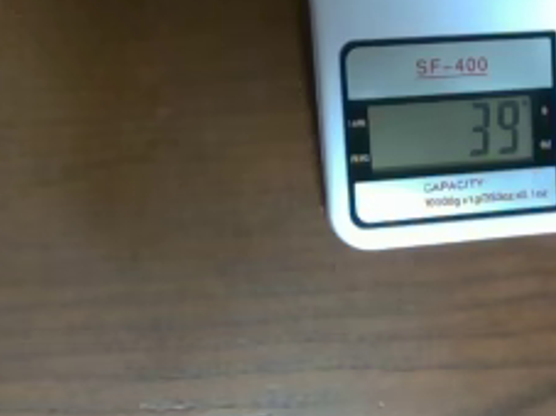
(1) Is the display @ 469,133 less than 40 millimeters wide?
(1) No (2) Yes
Solution: 2
(2) Toward the white scale @ 549,23 in the image: is the display @ 469,133 moved up or down?
(1) down (2) up
Solution: 2
